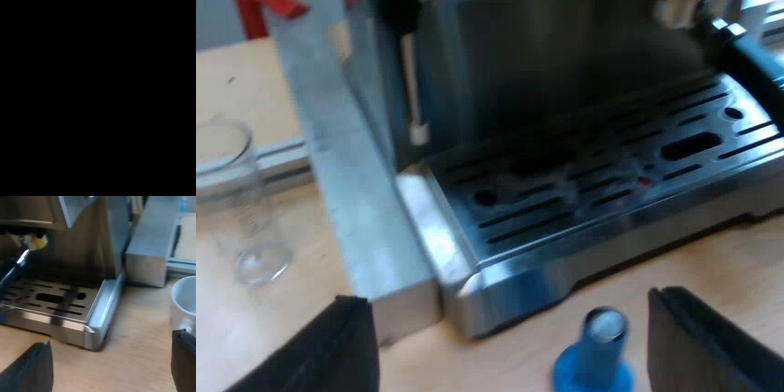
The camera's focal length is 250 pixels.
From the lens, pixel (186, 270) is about 50.0 cm away.
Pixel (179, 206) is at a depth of 58.4 cm.
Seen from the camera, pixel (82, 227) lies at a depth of 41.8 cm.
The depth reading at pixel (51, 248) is 47.7 cm.
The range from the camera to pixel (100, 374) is 40.1 cm.
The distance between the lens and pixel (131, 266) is 49.1 cm.
